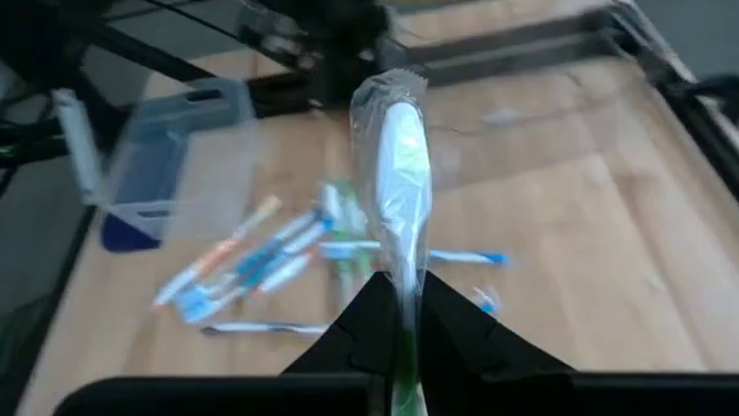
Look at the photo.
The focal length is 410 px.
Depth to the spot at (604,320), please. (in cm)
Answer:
35.4 cm
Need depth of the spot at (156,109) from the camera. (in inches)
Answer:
22.3 in
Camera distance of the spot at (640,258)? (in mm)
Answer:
380 mm
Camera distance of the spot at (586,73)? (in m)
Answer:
0.531 m
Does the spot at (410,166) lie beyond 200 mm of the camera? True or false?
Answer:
False
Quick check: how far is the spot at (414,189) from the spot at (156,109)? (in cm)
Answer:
56.9 cm
